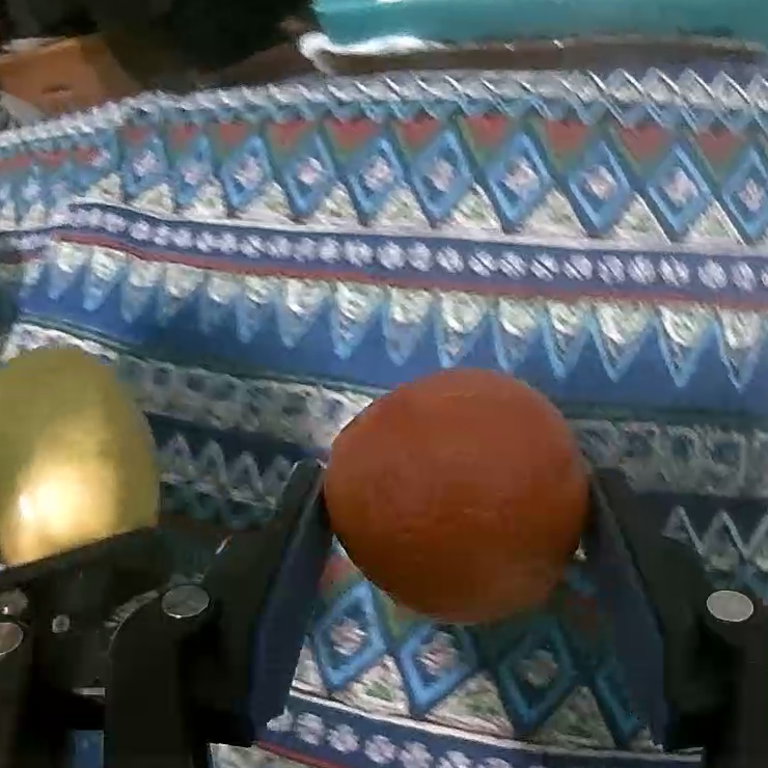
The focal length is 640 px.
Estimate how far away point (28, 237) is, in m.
0.363
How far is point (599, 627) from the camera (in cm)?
20.9
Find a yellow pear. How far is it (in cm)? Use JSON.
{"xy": [56, 468], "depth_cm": 13.2}
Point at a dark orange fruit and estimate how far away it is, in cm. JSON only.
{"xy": [460, 483], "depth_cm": 9.8}
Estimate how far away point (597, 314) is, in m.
0.265
